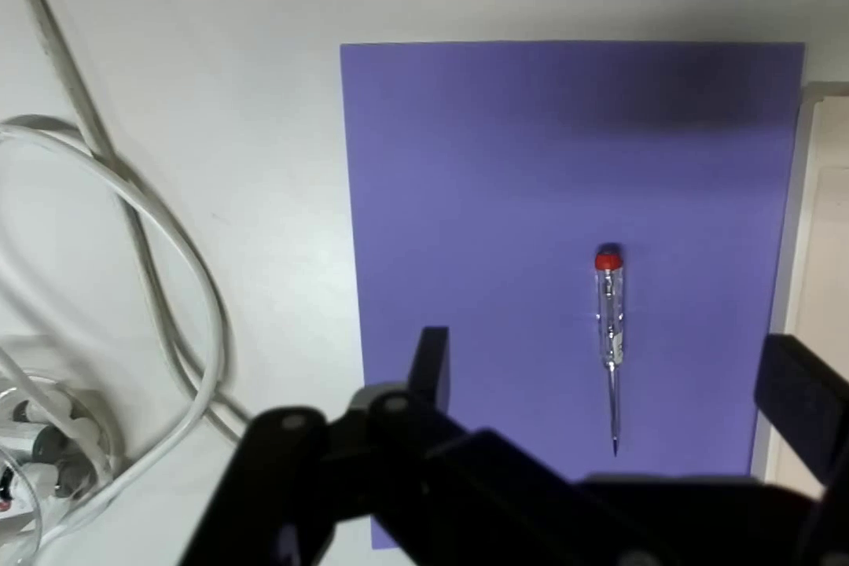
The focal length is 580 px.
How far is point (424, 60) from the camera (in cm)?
32.6
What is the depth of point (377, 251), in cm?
35.6
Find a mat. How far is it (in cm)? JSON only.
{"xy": [480, 181], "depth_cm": 34.3}
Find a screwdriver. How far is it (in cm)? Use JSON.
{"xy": [611, 314], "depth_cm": 35.1}
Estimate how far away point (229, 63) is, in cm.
33.1
